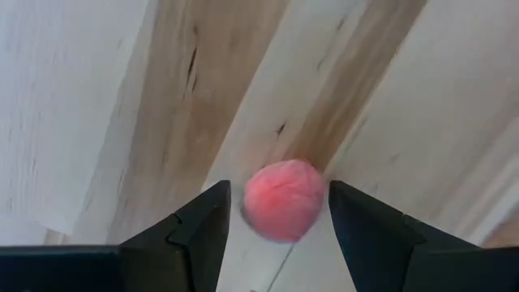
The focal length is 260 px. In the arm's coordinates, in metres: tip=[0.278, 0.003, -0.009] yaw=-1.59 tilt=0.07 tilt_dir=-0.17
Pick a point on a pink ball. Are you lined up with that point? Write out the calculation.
Pink ball: at (285, 186)
Going straight down, the gripper lands at: (285, 194)
Gap right in the picture ≈ -0.001 m
Gap up in the picture ≈ 0.008 m
Picture right, in the arm's axes = (cos(yaw), sin(yaw)) = (cos(-1.59), sin(-1.59)) = (-0.019, -1.000)
Picture up, in the arm's axes = (-sin(yaw), cos(yaw)) = (1.000, -0.019)
Move = gap right × picture right + gap up × picture up = -0.001 × (-0.019, -1.000) + 0.008 × (1.000, -0.019) = (0.008, 0.001) m
Goal = tip + move = (0.278, 0.003) + (0.008, 0.001) = (0.286, 0.004) m
Distance to move = √(0.008² + 0.001²) = 0.008 m
Lined up (within 0.02 m)? 0.008 < 0.02, so yes
